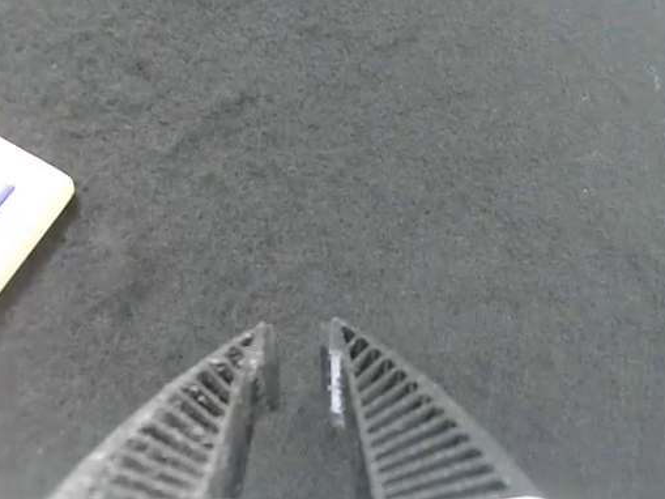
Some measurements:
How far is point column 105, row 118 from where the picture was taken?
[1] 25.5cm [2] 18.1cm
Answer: [2]
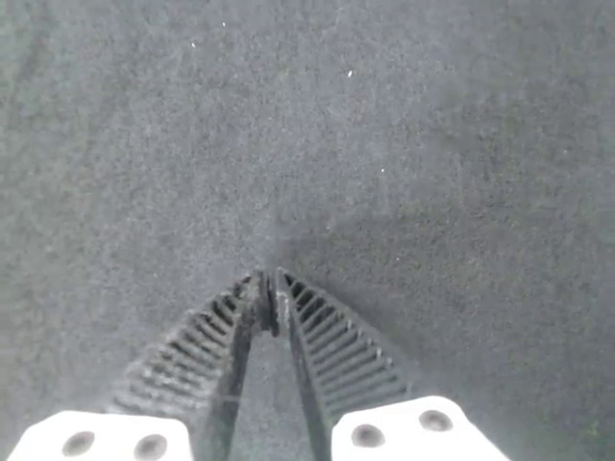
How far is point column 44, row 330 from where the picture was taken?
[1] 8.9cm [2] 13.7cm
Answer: [2]
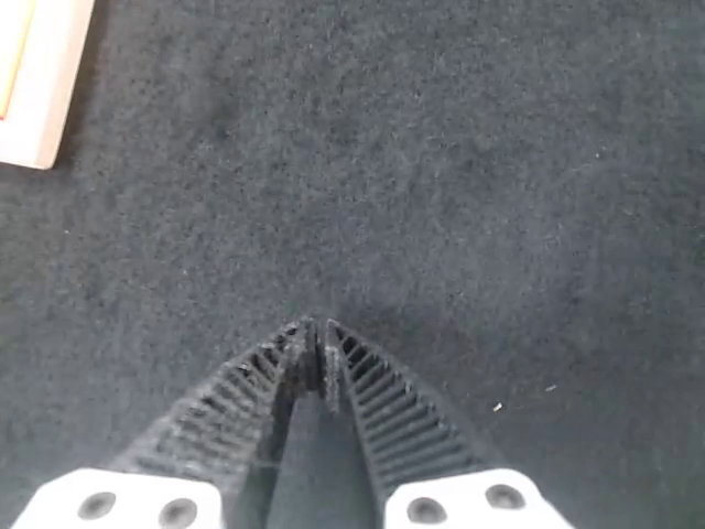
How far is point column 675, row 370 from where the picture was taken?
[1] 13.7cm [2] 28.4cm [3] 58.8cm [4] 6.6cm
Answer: [1]
